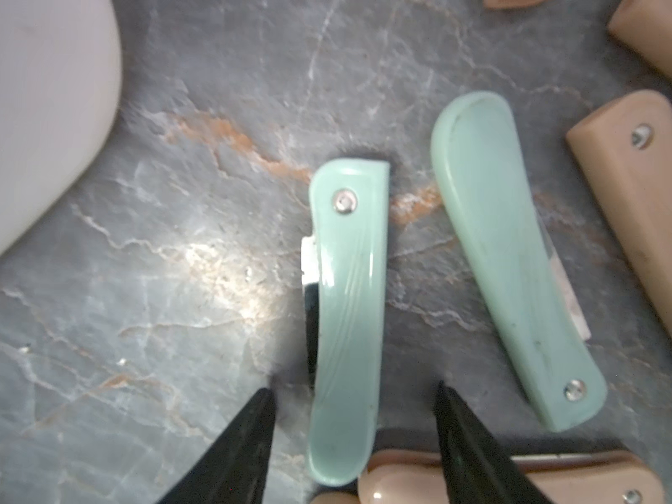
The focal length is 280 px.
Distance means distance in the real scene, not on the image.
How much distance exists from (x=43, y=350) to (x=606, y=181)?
0.591 feet

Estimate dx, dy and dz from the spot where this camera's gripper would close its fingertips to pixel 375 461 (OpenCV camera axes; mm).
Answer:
(8, 18, 1)

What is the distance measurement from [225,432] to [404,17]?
0.111 meters

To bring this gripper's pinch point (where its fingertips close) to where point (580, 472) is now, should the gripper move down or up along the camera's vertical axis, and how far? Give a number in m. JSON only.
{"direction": "down", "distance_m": 0.019}

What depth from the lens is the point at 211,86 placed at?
3.12 inches

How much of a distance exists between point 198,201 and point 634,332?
141 millimetres

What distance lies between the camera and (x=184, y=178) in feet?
0.279

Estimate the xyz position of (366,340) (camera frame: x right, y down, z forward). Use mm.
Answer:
(9, 24, 84)

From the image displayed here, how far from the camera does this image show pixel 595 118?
0.068 metres

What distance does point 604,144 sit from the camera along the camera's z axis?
69mm

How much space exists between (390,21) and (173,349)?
11.3 centimetres

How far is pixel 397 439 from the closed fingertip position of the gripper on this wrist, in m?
0.020

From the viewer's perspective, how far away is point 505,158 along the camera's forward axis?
0.234 ft

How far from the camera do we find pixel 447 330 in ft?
0.292

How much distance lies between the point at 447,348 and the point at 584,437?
0.058m

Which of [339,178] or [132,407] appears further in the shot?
[132,407]

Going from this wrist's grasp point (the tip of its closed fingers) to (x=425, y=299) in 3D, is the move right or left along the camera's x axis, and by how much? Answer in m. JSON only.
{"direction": "right", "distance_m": 0.023}

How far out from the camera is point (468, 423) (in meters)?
0.075

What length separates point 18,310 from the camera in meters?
0.098

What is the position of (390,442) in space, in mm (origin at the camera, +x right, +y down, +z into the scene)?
(19, 62, 99)

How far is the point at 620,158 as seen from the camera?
2.72 inches

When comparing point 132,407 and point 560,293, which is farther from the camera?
point 132,407

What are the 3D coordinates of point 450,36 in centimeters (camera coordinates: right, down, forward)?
(3.1, -5.3, 7.2)
